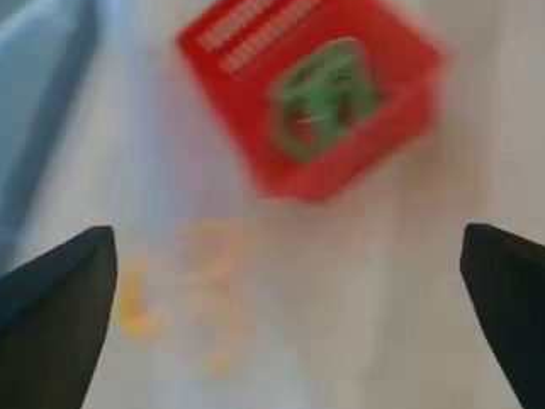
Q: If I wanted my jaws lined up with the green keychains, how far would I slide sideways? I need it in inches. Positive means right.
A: 1.7
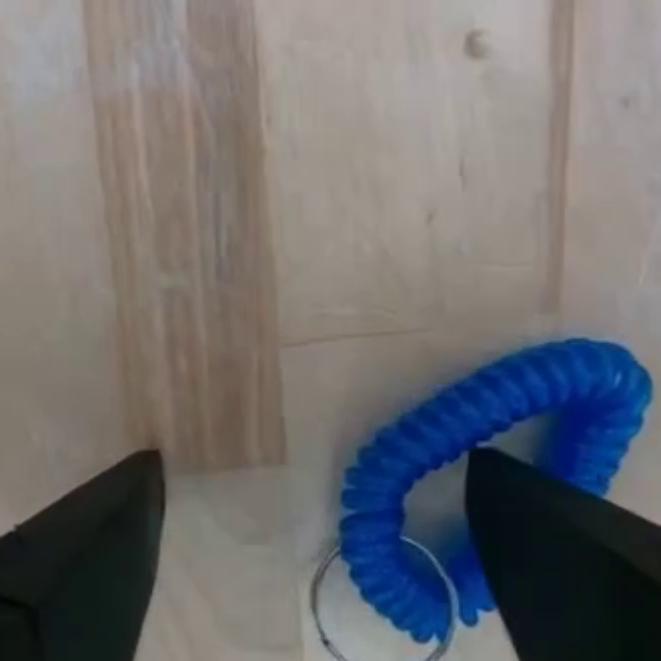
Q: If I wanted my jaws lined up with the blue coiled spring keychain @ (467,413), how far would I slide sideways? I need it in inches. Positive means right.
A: 0.9
